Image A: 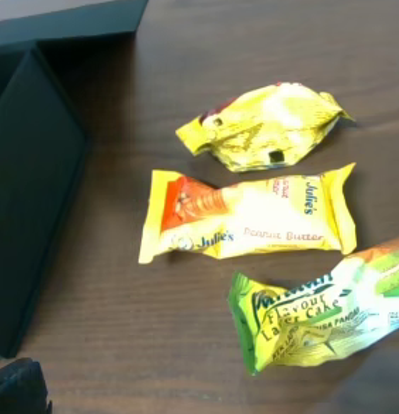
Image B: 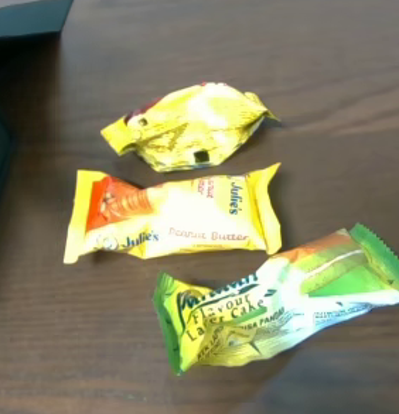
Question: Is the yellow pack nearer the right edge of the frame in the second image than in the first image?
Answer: no

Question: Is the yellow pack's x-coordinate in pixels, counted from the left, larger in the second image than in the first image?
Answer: no

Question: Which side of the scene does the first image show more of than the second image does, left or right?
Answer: left

